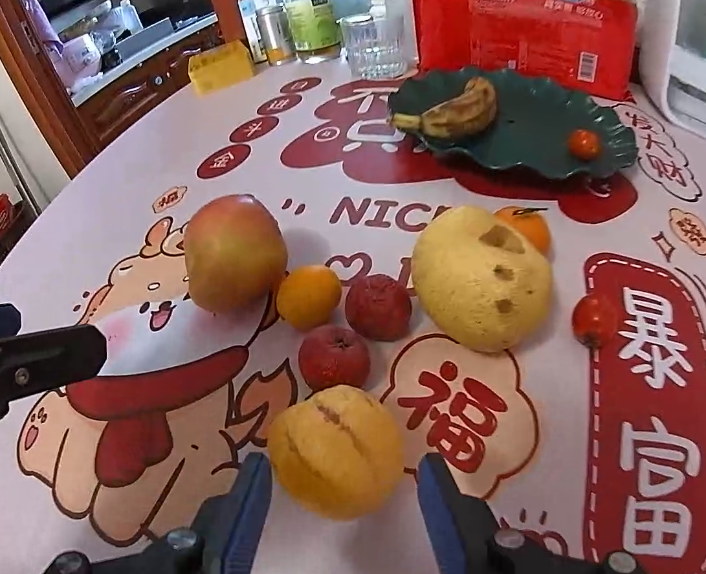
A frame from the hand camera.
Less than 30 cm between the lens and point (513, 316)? yes
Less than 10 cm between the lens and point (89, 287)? no
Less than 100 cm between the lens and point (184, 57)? no
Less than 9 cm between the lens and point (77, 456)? no
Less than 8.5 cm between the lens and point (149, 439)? no
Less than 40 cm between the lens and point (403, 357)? yes
